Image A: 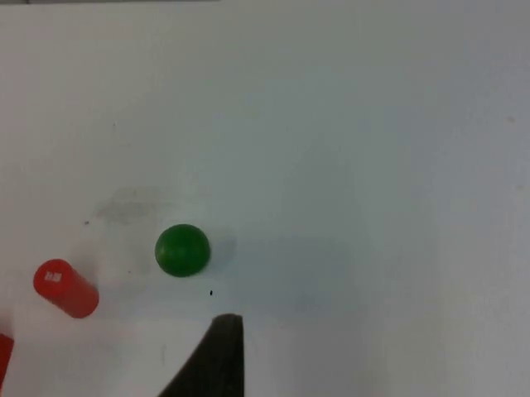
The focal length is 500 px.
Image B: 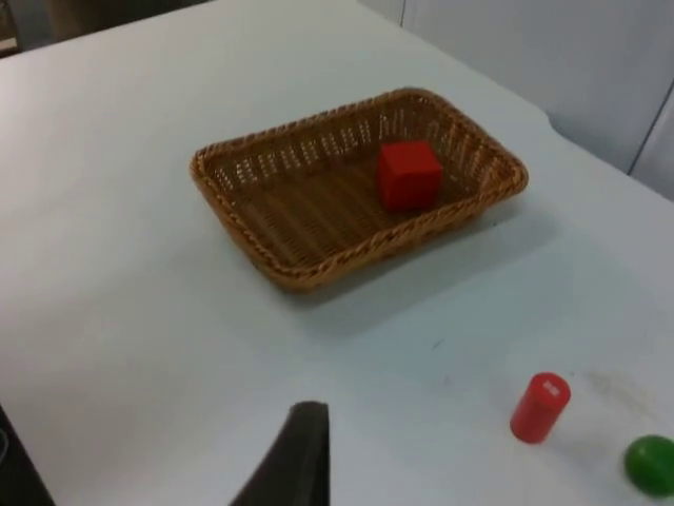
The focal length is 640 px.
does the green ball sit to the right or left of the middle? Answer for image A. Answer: left
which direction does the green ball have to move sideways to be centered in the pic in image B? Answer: left
